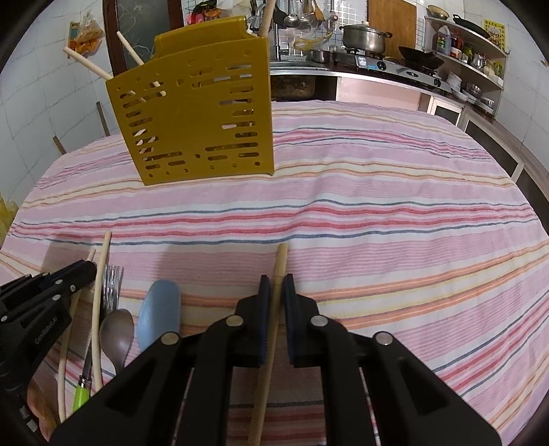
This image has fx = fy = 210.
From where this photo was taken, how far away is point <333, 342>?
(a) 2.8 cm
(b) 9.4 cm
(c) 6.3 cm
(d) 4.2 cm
c
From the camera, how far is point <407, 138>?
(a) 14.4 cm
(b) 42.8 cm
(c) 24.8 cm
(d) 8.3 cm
c
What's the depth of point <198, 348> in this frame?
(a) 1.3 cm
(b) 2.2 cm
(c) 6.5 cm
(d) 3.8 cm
c
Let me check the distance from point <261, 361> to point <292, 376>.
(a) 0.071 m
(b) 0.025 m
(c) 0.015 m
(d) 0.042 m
d
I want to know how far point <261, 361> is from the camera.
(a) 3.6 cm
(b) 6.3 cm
b
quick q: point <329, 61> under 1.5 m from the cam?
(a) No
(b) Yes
b
